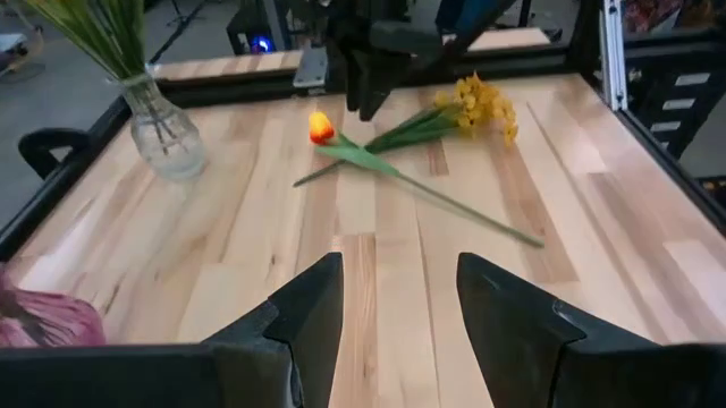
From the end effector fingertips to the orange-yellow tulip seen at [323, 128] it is 38.9 centimeters.
